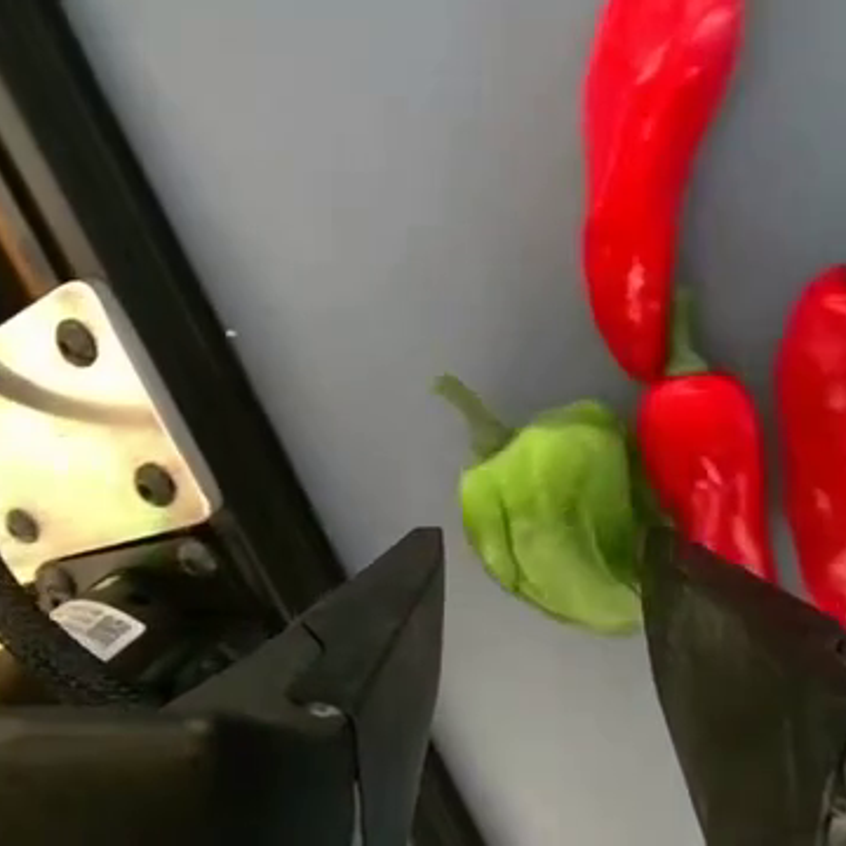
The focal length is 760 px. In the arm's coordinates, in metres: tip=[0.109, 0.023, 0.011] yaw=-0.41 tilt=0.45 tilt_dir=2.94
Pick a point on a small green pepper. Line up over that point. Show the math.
Small green pepper: pixel (560, 504)
Going straight down, the gripper lands at: (548, 523)
Error right in the image ≈ 0.002 m
Error up in the image ≈ 0.003 m
Image right, in the arm's axes = (cos(yaw), sin(yaw)) = (cos(-0.41), sin(-0.41)) = (0.917, -0.399)
Image up, in the arm's axes = (-sin(yaw), cos(yaw)) = (0.399, 0.917)
Move = error right * image right + error up * image up = 0.002 * (0.917, -0.399) + 0.003 * (0.399, 0.917) = (0.003, 0.002) m
Goal = tip + move = (0.109, 0.023) + (0.003, 0.002) = (0.112, 0.025) m
Length of the move = sqrt(0.003^2 + 0.002^2) = 0.004 m
Lined up before moving (within 0.02 m)? 0.004 < 0.02, so yes
